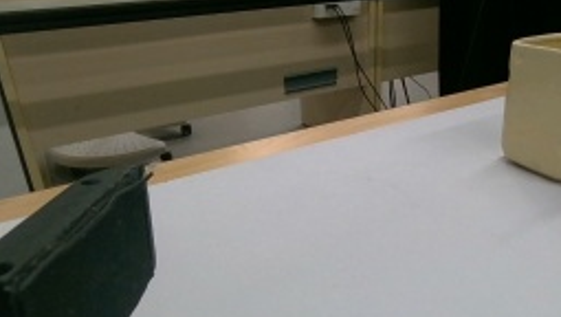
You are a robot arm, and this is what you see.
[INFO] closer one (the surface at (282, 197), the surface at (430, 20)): surface at (282, 197)
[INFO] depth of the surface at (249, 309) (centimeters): 27
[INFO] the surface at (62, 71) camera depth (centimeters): 134
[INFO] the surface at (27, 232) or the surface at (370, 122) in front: surface at (27, 232)
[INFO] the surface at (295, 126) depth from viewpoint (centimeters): 232
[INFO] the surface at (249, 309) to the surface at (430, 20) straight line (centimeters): 173
